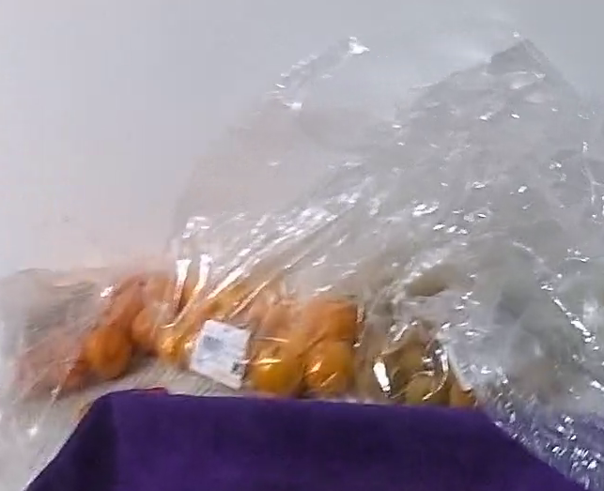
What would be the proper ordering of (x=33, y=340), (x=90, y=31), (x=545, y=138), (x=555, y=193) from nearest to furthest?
(x=555, y=193)
(x=545, y=138)
(x=33, y=340)
(x=90, y=31)

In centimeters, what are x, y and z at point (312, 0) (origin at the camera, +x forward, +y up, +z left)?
(38.7, 17.4, 0.3)

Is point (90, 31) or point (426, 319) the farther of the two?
point (90, 31)

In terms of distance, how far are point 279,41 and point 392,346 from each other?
0.778 feet

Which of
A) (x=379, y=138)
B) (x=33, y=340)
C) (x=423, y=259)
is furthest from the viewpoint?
(x=33, y=340)

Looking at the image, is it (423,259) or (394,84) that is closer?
(423,259)

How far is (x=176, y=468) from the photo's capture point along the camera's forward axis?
32.1 centimetres

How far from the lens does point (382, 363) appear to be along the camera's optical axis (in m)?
0.320

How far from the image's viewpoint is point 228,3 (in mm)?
409

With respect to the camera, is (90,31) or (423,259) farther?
(90,31)

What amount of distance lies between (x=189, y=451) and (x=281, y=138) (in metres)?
0.203

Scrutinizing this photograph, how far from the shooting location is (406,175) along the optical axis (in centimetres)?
35.4

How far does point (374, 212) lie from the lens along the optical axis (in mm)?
370

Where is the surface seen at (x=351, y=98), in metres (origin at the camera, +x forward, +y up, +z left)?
(0.399, 0.104, -0.030)

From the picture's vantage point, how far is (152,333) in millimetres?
449

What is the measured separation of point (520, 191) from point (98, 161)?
384mm

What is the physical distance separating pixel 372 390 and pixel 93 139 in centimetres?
35.3

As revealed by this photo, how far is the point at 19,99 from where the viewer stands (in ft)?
1.708

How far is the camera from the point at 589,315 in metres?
0.250

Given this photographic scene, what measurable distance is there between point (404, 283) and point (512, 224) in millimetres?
81

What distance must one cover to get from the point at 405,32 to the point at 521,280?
0.643ft

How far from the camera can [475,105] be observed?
0.341m

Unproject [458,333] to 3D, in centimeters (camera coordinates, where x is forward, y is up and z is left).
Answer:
(29.5, -4.6, -8.3)
